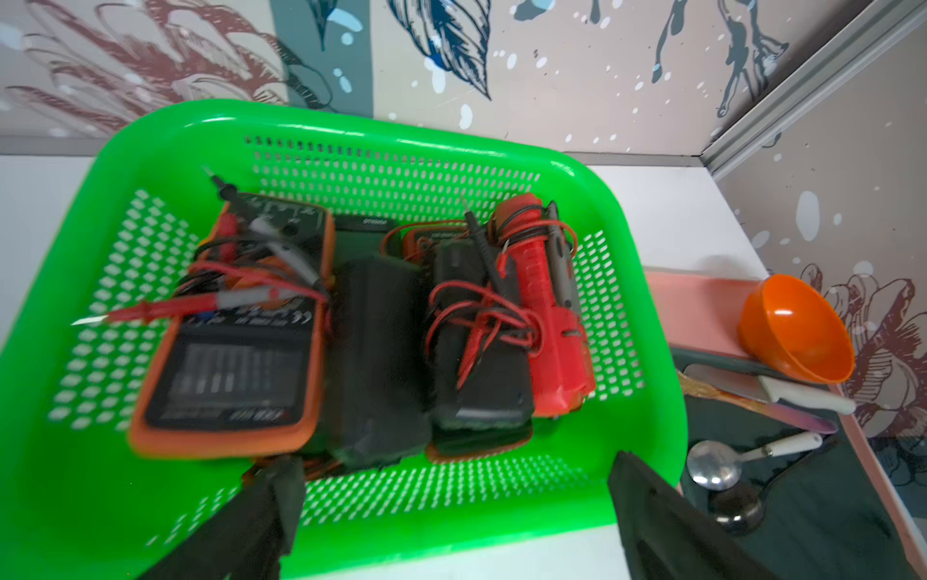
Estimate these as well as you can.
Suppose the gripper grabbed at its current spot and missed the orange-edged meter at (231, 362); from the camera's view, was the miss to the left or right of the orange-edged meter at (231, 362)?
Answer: right
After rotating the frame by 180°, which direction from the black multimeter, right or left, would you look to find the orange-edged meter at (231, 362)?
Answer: right
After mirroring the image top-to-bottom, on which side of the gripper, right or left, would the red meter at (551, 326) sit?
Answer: right
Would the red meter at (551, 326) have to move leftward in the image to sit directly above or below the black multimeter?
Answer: yes
